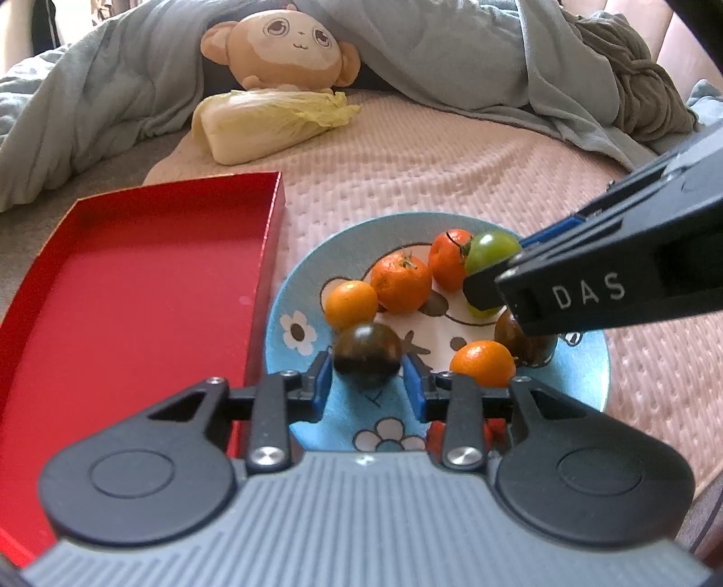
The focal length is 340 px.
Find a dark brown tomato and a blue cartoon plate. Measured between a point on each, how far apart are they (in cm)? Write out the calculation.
Dark brown tomato: pixel (368, 355), depth ≈ 15.5 cm
Blue cartoon plate: pixel (289, 316), depth ≈ 19.0 cm
Gap in the image plane ≈ 4.8 cm
Depth gap = 19.0 - 15.5 = 3.5 cm
Distance = √(gap in the image plane² + depth gap²) = √(4.8² + 3.5²) = 5.9 cm
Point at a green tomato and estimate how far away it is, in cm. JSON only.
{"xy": [490, 249], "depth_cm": 15.4}
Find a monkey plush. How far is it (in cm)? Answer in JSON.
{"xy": [280, 49], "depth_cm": 35.6}
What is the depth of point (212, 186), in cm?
26.7
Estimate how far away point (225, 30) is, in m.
0.350
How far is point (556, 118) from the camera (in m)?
0.411
